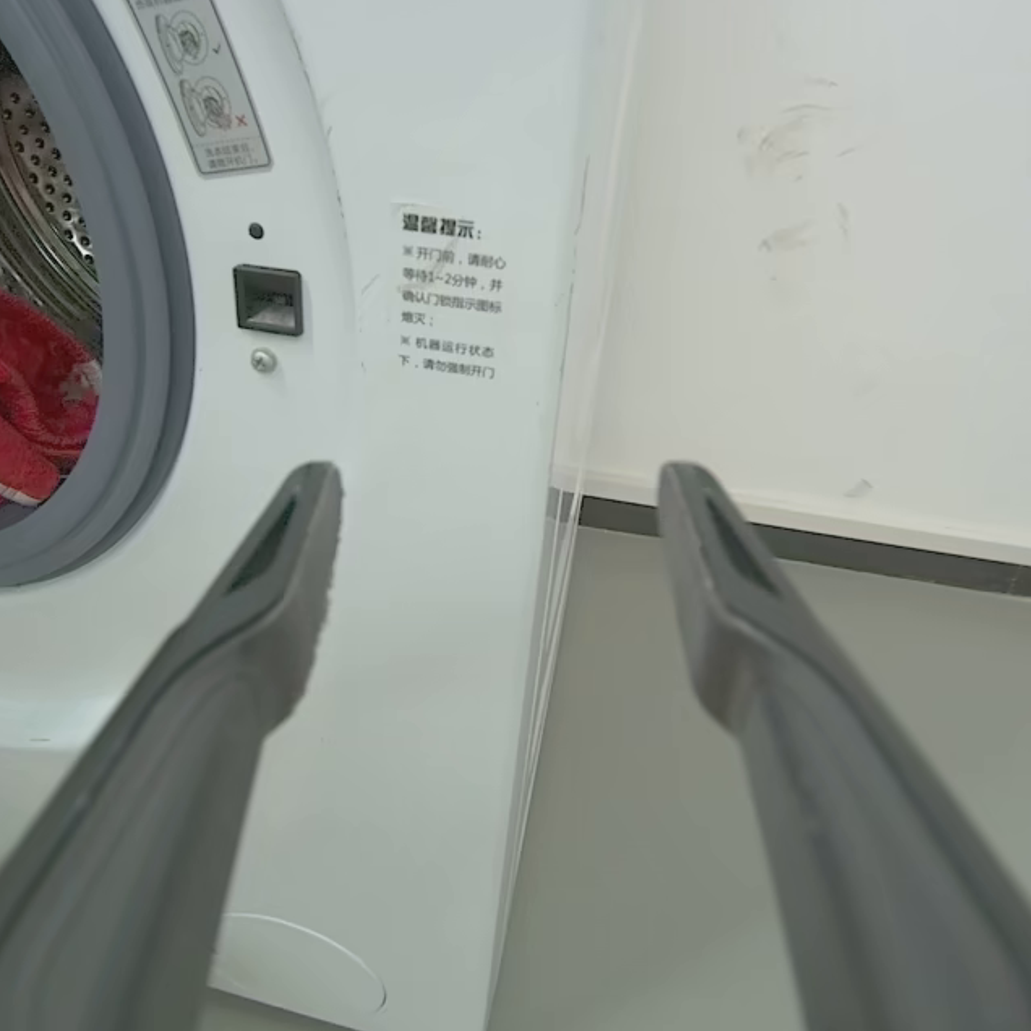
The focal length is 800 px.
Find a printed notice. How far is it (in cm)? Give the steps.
Position in the image: (451, 265)
Endpoints: (449, 380), (451, 211)
Size in pixels = sqrt((451 - 449)^2 + (380 - 211)^2) = 169 px
Real size ≈ 4.9 cm
Depth = focal length * real size / size in pixels = 800 * 4.9 / 169 = 23.2 cm
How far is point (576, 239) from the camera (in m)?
0.213
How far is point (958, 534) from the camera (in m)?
0.856
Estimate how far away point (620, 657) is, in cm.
78.7
